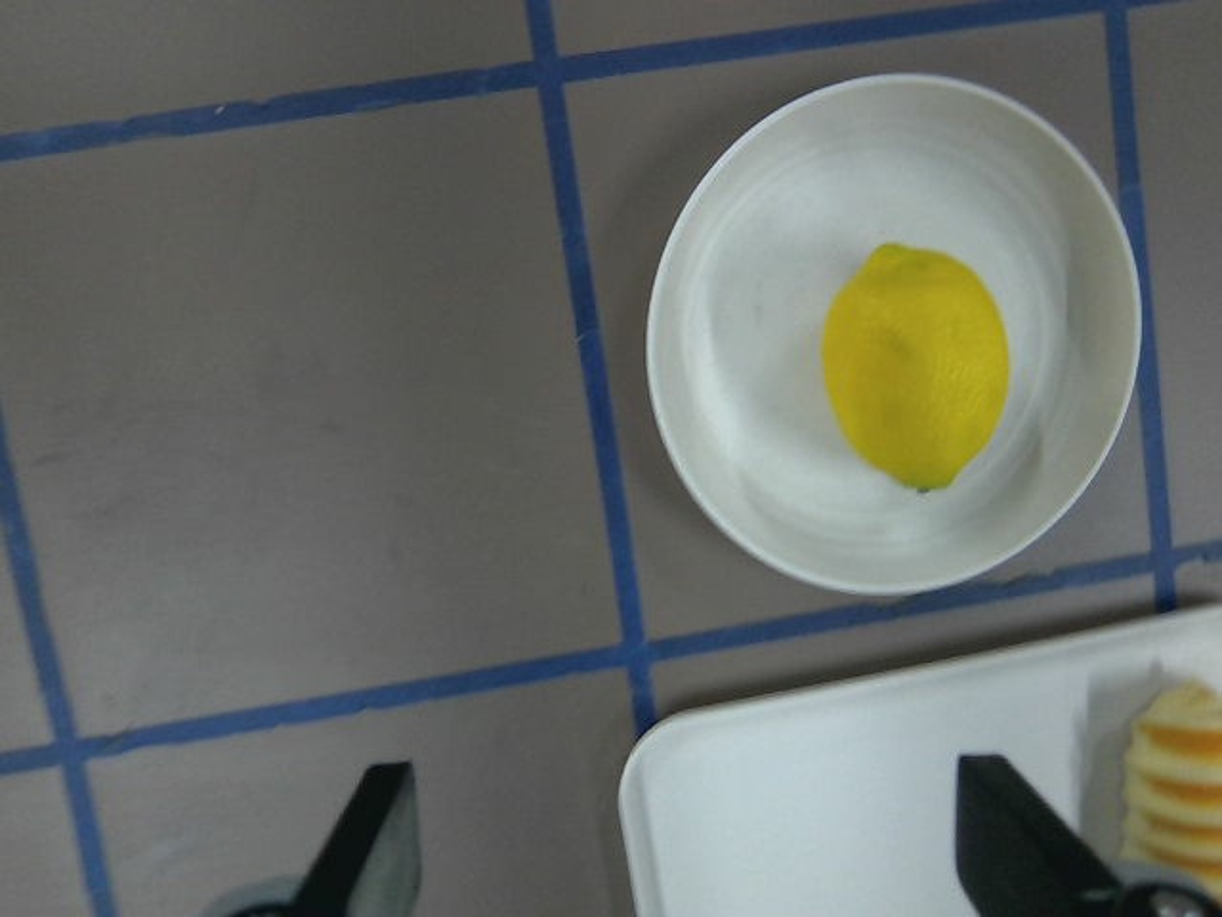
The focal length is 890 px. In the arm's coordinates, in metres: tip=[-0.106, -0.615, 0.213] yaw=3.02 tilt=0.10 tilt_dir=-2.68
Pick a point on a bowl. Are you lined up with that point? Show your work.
Bowl: pixel (913, 161)
Spot straight below the gripper: (604, 567)
Offset right in the picture ≈ 0.128 m
Offset up in the picture ≈ 0.163 m
Picture right, in the arm's axes = (cos(yaw), sin(yaw)) = (cos(3.02), sin(3.02)) = (-0.993, 0.121)
Picture up, in the arm's axes = (-sin(yaw), cos(yaw)) = (-0.121, -0.993)
Move = offset right × picture right + offset up × picture up = 0.128 × (-0.993, 0.121) + 0.163 × (-0.121, -0.993) = (-0.147, -0.146) m
New position = tip + move = (-0.106, -0.615) + (-0.147, -0.146) = (-0.253, -0.761) m
Distance to move = √((-0.147)² + (-0.146)²) = 0.207 m
Lined up (within 0.02 m)? 0.207 ≥ 0.02, so no
